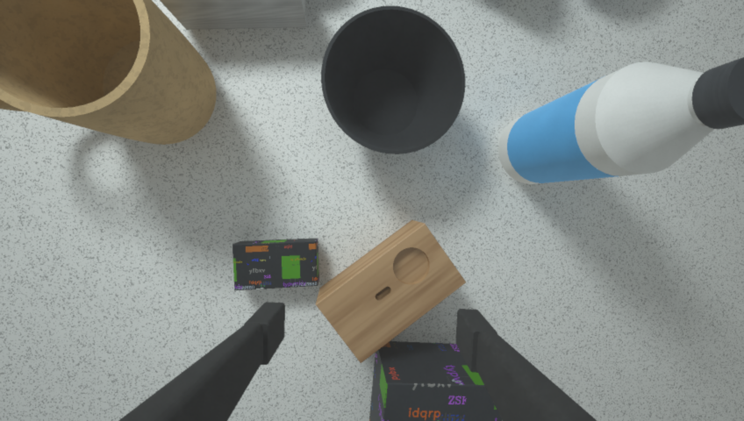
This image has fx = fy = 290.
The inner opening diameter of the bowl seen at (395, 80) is 4.0 inches.
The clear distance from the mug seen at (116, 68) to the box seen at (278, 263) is 3.8 inches.
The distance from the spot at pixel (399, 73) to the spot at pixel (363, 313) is 8.2 inches.
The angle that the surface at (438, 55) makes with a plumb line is 23 deg.
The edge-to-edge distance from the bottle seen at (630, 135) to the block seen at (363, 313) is 4.0 inches.
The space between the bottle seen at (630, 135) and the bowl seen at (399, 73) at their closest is 2.5 inches.
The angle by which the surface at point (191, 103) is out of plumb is 2 deg.
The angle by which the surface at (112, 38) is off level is 87 deg.
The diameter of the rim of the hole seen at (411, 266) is 1.2 inches.
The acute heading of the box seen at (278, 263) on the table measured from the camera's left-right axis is 2 deg.
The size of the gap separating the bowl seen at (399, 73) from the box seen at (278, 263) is 3.5 inches.
